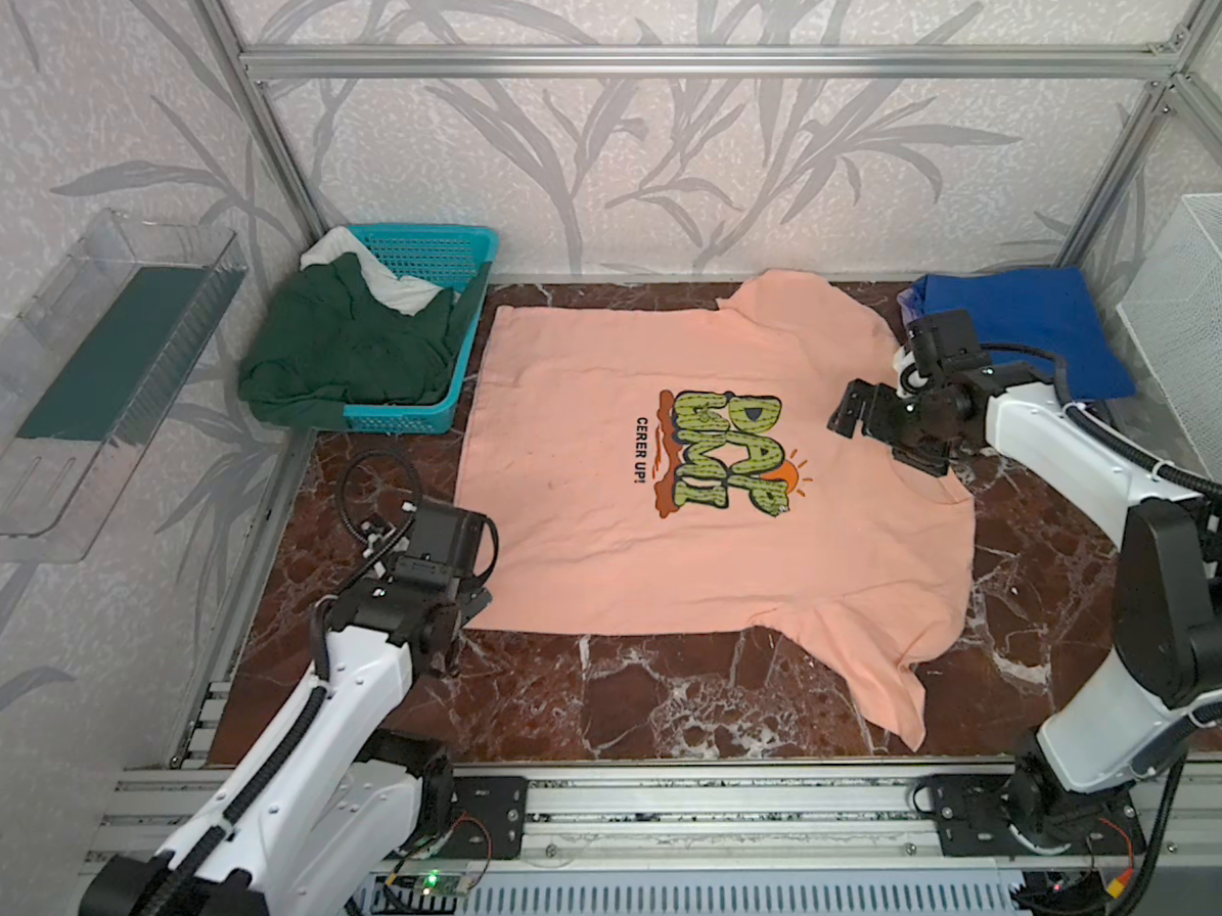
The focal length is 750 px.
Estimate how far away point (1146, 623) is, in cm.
48.8
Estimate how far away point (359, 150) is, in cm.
109.2
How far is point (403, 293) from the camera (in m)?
1.21
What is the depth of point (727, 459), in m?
1.02
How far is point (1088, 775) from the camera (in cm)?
61.7
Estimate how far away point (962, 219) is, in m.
1.21
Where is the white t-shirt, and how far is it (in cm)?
(408, 294), 121.0 cm
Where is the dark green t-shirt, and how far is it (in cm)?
(318, 345), 105.8 cm
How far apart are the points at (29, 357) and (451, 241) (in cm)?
59.5
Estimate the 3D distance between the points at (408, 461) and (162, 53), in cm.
56.1
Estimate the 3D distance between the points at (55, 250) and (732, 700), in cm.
81.0
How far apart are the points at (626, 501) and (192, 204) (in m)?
0.65
